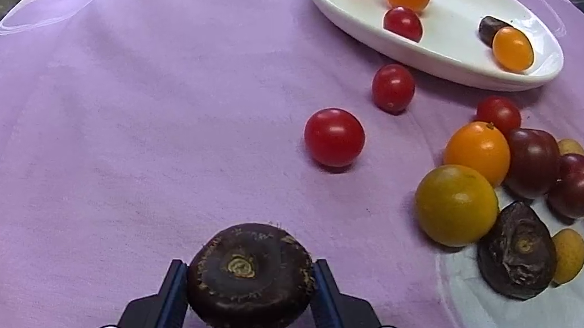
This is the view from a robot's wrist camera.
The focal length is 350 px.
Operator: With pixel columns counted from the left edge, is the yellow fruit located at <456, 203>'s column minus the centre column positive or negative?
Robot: Positive.
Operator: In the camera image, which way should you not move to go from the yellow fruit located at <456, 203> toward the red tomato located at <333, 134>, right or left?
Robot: Right.
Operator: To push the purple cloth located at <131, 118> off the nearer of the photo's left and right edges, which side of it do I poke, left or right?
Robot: Right.
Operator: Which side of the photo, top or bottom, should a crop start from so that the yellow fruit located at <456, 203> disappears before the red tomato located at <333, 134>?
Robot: Bottom.
